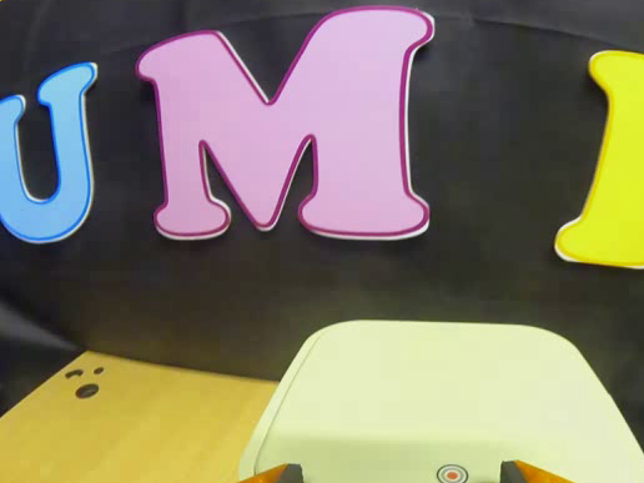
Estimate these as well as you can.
depth of the spot at pixel [554, 426] (centimeters):
16.3
depth of the spot at pixel [390, 431] (centimeters):
18.1
depth of the spot at pixel [589, 456] (centimeters):
13.5
depth of the spot at pixel [559, 155] (centimeters):
37.3
